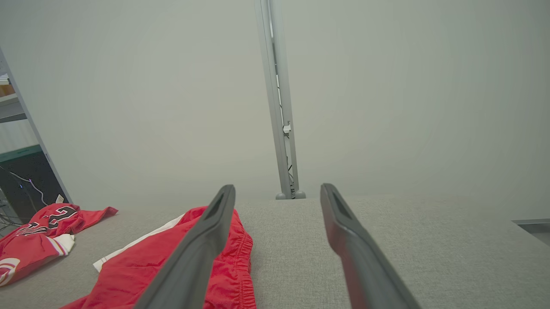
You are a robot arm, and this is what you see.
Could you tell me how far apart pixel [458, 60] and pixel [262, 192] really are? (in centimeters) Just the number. 72.5
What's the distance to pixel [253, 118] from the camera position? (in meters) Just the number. 0.715
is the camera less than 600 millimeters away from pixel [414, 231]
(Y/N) Y
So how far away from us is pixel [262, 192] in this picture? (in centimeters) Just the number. 80.1
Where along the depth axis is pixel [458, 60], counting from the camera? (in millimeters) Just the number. 578
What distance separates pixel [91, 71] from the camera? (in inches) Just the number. 28.1
